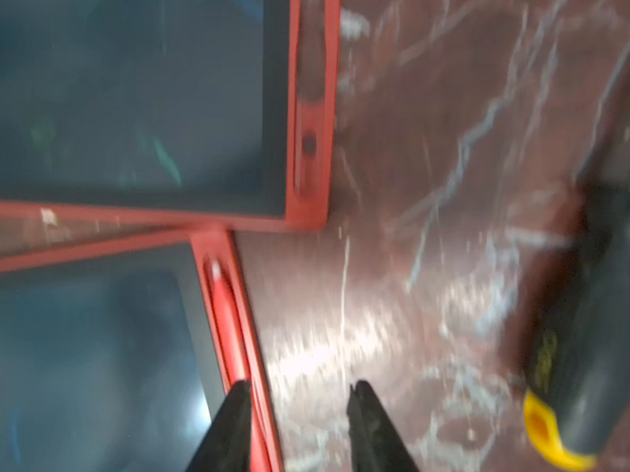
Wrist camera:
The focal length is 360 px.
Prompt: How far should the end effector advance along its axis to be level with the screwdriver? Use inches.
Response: 0.7

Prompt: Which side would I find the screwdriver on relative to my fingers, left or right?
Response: right

